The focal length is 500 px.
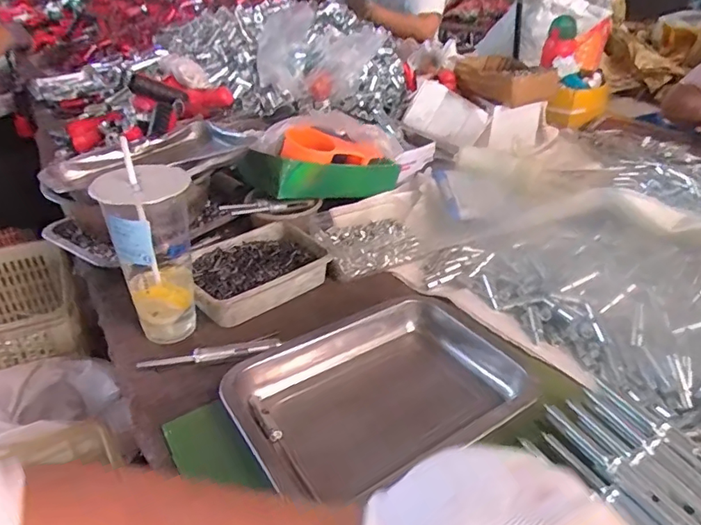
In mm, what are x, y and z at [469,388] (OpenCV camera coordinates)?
(118, 125, 497)

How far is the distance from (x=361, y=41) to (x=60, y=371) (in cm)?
91.0

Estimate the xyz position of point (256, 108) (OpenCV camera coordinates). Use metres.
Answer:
(-0.192, -0.317, 1.036)

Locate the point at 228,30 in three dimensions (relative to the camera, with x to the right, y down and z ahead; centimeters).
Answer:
(-28.0, -53.4, 115.6)

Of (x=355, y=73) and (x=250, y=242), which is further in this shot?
(x=355, y=73)

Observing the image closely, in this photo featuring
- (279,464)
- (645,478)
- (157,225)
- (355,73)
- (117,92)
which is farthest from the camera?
(117,92)

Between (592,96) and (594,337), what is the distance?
86.0cm

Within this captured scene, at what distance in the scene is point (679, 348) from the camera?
50.0 centimetres

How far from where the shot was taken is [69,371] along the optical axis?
3.374 feet

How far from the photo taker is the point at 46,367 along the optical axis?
103.2 cm

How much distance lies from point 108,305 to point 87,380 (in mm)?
509

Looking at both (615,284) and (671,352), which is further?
(615,284)

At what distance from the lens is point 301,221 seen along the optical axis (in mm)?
719

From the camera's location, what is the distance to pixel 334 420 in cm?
45.6

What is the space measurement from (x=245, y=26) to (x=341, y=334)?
2.985 feet

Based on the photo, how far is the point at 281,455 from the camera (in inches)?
17.13

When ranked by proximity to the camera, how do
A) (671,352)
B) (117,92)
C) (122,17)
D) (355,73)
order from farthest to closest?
(122,17), (117,92), (355,73), (671,352)

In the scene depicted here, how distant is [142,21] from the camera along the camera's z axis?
6.630 feet

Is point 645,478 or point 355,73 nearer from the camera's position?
point 645,478

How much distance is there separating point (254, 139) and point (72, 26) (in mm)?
2077

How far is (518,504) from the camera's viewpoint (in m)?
0.23

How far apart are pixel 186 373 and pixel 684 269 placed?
554 millimetres

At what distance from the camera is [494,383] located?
492 millimetres
